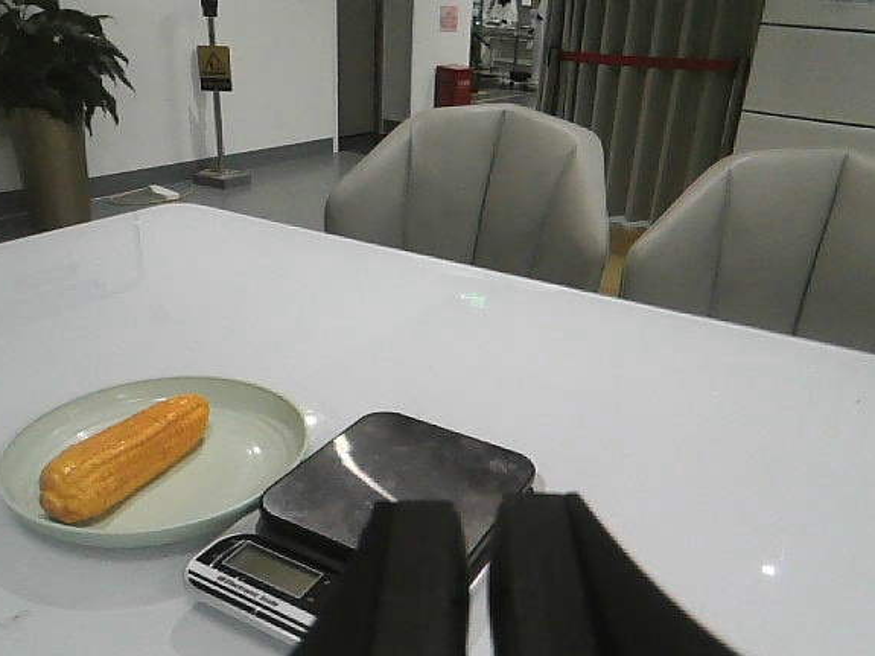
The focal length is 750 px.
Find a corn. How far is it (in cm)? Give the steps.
Location: (105, 468)
Edge pixels: (42, 503), (207, 418)
Span in the image = √((207 - 42)² + (503 - 418)²) = 186 px
Physical span ≈ 12.1 cm
Distance from the camera = focal length · physical span / span in the image = 750 · 12.1 / 186 = 48.8 cm
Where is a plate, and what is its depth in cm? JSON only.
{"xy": [254, 442], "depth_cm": 56.1}
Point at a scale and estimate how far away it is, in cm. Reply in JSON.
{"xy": [271, 570], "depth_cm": 41.8}
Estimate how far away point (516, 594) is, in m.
0.090
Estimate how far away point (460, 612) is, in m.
0.085
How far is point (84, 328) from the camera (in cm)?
74.5
